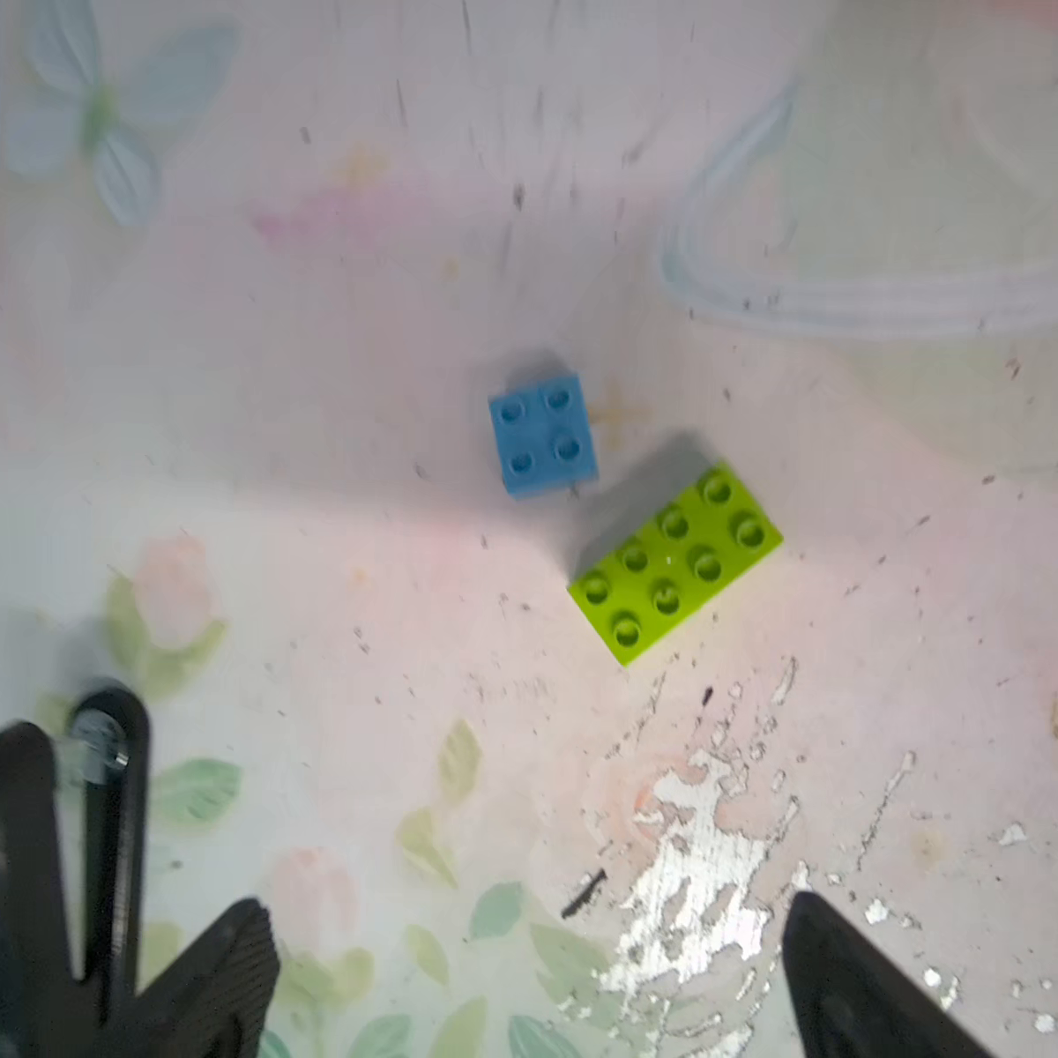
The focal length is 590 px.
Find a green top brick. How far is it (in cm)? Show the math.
Location: (711, 534)
Endpoints: (593, 627), (754, 499)
Size in pixels = sqrt((754 - 593)**2 + (627 - 499)**2) = 206 px
Real size ~ 6.7 cm
Depth = focal length * real size / size in pixels = 590 * 6.7 / 206 = 19.2 cm
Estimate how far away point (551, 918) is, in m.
0.226
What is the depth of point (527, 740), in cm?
22.8
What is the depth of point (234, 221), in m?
0.255
